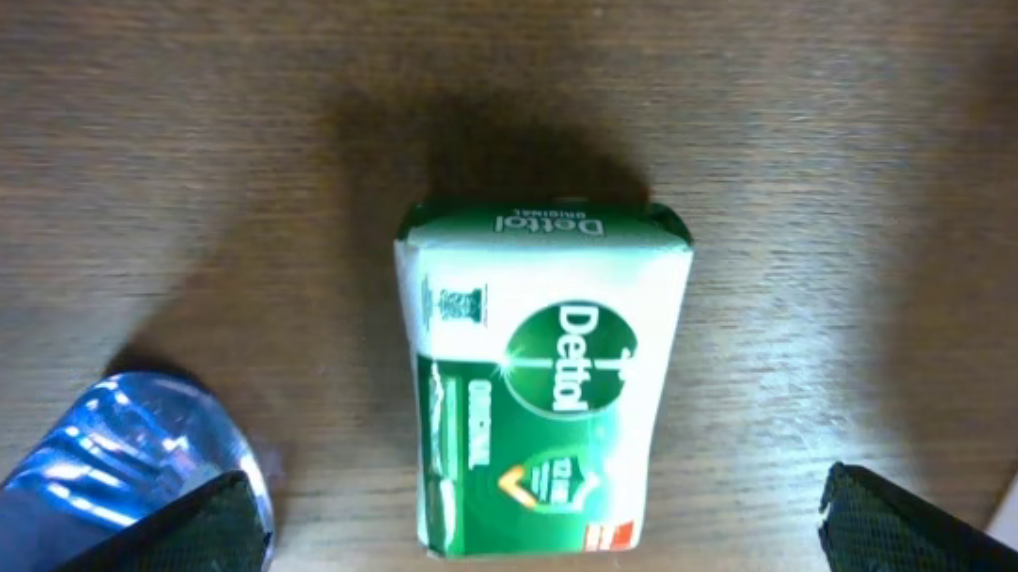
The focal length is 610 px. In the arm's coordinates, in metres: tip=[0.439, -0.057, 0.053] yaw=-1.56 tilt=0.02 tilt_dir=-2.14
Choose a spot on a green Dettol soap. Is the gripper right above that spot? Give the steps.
Green Dettol soap: at (540, 283)
Where the gripper would land: (542, 378)
Gap right in the image ≈ 0.000 m
Gap up in the image ≈ 0.021 m
Image right, in the arm's axes = (cos(yaw), sin(yaw)) = (cos(-1.56), sin(-1.56)) = (0.011, -1.000)
Image up, in the arm's axes = (-sin(yaw), cos(yaw)) = (1.000, 0.011)
Move = gap right · image right + gap up · image up = 0.000 · (0.011, -1.000) + 0.021 · (1.000, 0.011) = (0.021, 0.000) m
New position = tip + move = (0.439, -0.057) + (0.021, 0.000) = (0.460, -0.057) m
Distance to move = √(0.021² + 0.000²) = 0.021 m
Lined up (within 0.02 m)? 0.021 ≥ 0.02, so no
